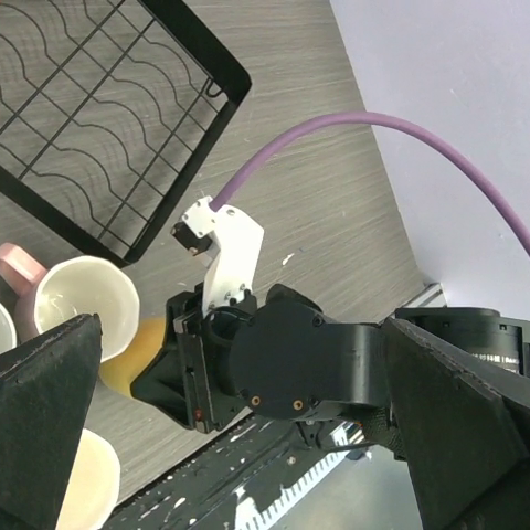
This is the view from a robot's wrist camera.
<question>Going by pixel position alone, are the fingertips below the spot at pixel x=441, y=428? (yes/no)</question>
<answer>No.</answer>
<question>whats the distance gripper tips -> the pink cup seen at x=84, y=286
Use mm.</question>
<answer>Looks like 262 millimetres.</answer>
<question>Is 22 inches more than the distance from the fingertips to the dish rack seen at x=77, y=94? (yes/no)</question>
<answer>yes</answer>
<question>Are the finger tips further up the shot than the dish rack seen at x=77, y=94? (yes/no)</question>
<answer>No.</answer>
